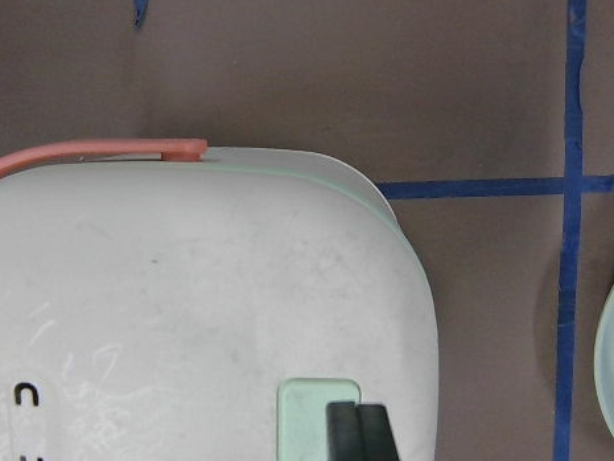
1. Could you estimate how far the point at x=448, y=215 is from the camera? Use a full sentence.
The point at x=448, y=215 lies at roughly 364 mm from the camera.
2. Of the point at x=328, y=139 and the point at x=322, y=241, which has the smaller depth? Use a full sentence.
Depth-wise, of the point at x=328, y=139 and the point at x=322, y=241, the nearer is the point at x=322, y=241.
3. What's the distance to the point at x=392, y=118 from the camera position? Use a full sentence.
The depth of the point at x=392, y=118 is 355 mm.
4. Guess how far the point at x=170, y=91 is from the lens. Use a full sentence.
The depth of the point at x=170, y=91 is 361 mm.
5. Could you work out the distance between the point at x=448, y=215 and the point at x=170, y=91? Use a full sentence.
In the real scene, the point at x=448, y=215 and the point at x=170, y=91 are separated by 180 mm, point to point.
